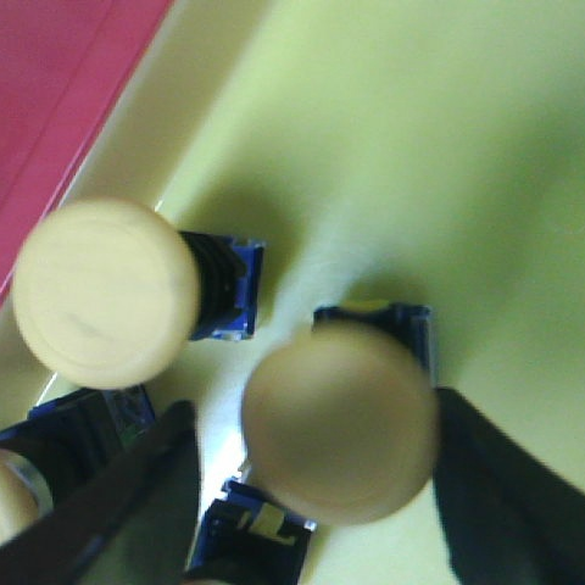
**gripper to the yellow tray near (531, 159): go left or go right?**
right

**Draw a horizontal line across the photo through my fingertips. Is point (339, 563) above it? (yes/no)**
no

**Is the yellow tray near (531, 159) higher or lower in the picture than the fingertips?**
higher

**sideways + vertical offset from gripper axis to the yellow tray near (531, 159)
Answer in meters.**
right by 0.063 and up by 0.041

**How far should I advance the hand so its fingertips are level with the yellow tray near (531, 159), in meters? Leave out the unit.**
0.082

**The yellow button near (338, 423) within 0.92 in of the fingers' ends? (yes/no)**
yes

